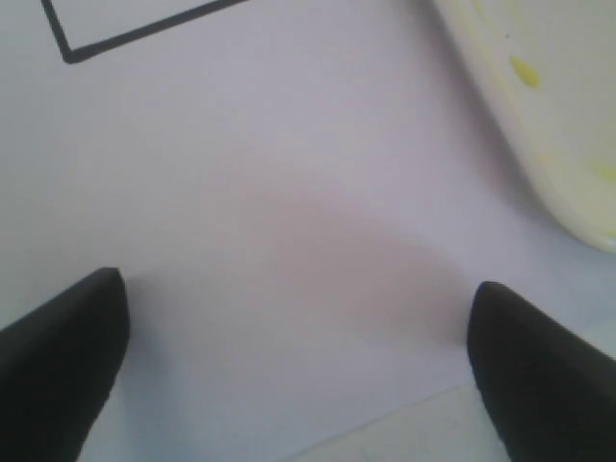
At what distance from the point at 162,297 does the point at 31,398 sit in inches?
2.07

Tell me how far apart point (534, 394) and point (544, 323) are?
1.4cm

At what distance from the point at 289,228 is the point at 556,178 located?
7.6 cm

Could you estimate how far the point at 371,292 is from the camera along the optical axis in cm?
13.4

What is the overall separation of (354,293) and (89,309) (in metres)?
0.068

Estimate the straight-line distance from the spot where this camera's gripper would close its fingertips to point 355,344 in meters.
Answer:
0.020

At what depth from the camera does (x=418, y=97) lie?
0.138m

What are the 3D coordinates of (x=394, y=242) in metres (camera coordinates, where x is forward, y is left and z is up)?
(0.135, -0.025, -0.009)

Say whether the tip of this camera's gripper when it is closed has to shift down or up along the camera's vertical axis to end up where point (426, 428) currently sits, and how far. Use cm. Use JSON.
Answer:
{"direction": "down", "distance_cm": 2.8}

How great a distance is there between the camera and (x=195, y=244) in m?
0.133

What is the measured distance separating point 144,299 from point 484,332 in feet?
0.292

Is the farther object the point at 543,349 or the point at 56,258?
the point at 56,258

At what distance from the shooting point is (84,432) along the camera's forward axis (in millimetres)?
101

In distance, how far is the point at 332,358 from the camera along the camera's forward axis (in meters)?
0.133

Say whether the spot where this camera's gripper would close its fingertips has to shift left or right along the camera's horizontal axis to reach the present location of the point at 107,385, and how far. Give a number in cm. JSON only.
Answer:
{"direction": "left", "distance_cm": 4.6}

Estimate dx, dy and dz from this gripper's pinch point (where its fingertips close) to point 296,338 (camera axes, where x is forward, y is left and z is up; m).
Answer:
(0.013, 0.002, -0.004)

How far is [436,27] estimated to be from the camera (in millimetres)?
140

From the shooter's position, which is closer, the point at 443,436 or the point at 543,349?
the point at 543,349

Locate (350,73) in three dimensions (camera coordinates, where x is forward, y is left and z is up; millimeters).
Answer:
(138, -13, 40)

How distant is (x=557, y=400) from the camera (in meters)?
0.086

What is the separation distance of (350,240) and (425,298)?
1.06 inches

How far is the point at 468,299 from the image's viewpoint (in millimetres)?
135

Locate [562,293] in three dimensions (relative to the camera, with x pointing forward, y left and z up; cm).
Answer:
(13.7, -7.3, -2.4)

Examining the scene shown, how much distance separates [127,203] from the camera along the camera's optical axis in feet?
0.437
